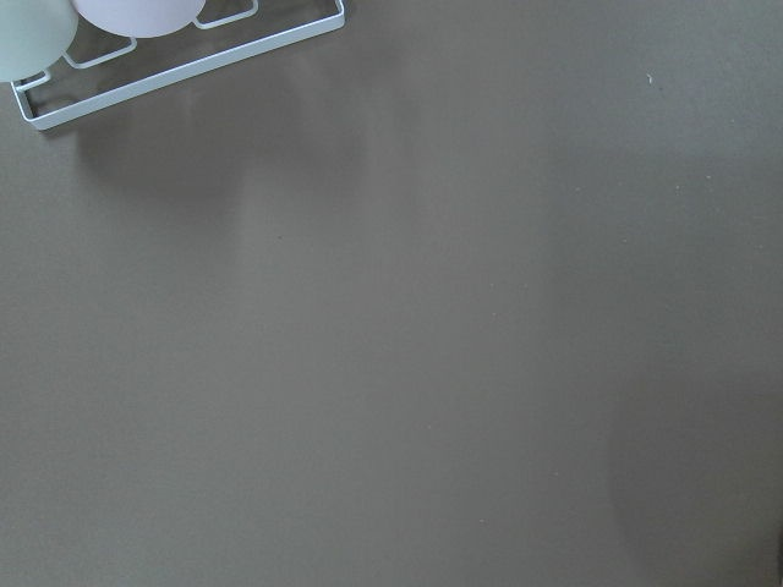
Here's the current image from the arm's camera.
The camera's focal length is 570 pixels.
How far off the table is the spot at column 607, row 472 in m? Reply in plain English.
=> It's 0.000 metres up.
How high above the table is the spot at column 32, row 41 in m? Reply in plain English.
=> Its height is 0.098 metres.
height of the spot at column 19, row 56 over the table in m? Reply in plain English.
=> Its height is 0.095 metres.
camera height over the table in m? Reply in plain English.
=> It's 0.383 metres up.
